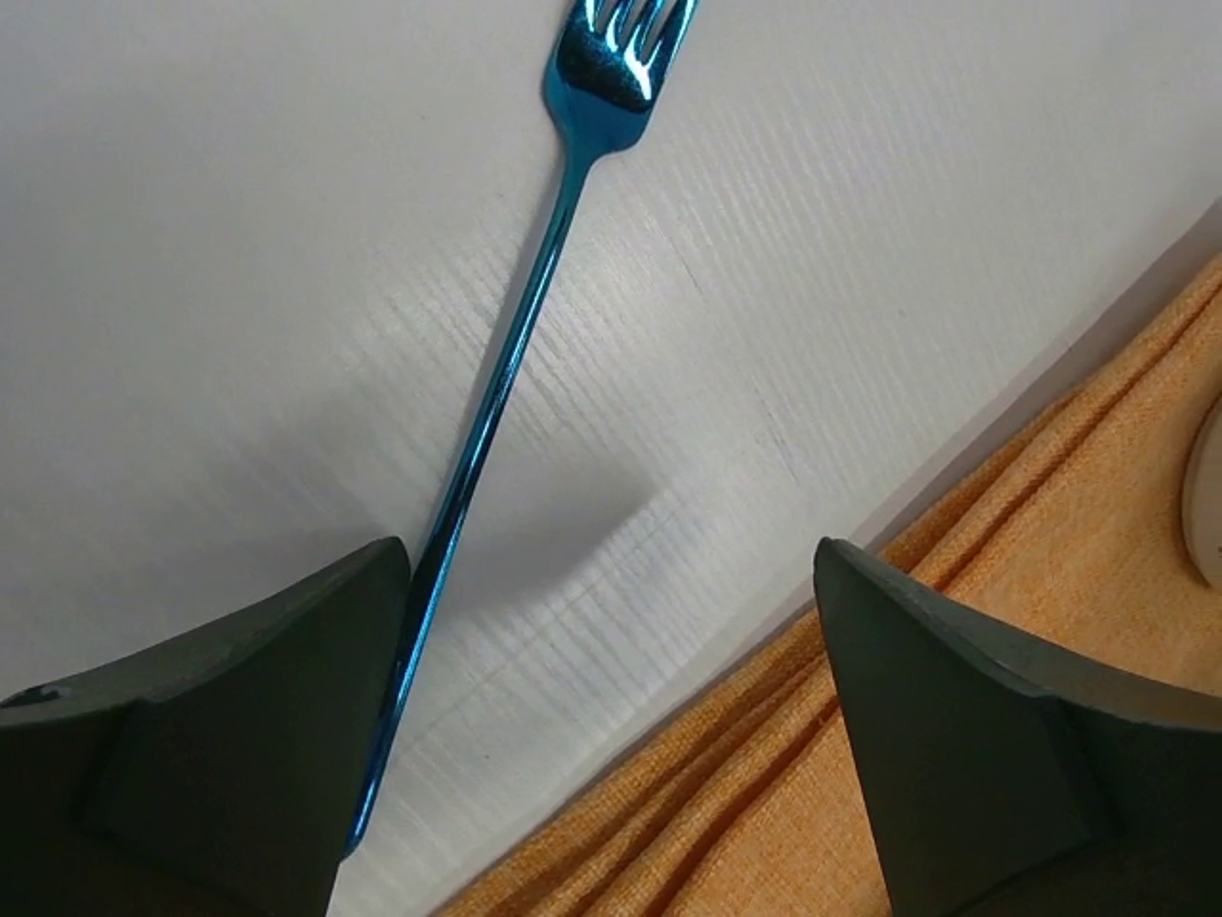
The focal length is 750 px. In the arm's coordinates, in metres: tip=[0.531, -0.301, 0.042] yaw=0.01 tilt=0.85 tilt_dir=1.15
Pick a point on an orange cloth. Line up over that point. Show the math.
Orange cloth: at (736, 812)
Where the gripper would land: (566, 534)
Error right in the image ≈ 0.039 m
Error up in the image ≈ -0.070 m
Image right, in the arm's axes = (cos(yaw), sin(yaw)) = (cos(0.01), sin(0.01)) = (1.000, 0.010)
Image up, in the arm's axes = (-sin(yaw), cos(yaw)) = (-0.010, 1.000)
Move = error right × image right + error up × image up = 0.039 × (1.000, 0.010) + (-0.070) × (-0.010, 1.000) = (0.040, -0.070) m
Goal = tip + move = (0.531, -0.301) + (0.040, -0.070) = (0.571, -0.371) m
Length of the move = √(0.040² + (-0.070)²) = 0.081 m
Lined up before the move (within 0.02 m)? 0.081 ≥ 0.02, so no
